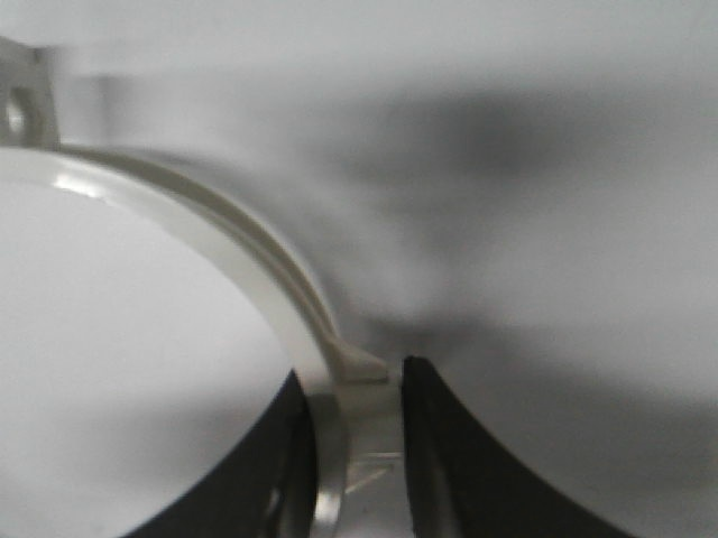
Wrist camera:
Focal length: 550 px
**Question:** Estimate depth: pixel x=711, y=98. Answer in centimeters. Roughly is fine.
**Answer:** 12

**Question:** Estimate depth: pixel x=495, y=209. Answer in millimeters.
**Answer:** 127

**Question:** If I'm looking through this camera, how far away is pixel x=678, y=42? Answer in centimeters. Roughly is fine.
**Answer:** 12

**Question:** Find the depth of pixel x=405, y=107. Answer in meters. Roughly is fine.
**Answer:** 0.12

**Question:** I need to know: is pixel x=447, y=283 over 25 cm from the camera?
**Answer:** No

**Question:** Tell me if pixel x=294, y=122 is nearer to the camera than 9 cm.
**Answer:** No

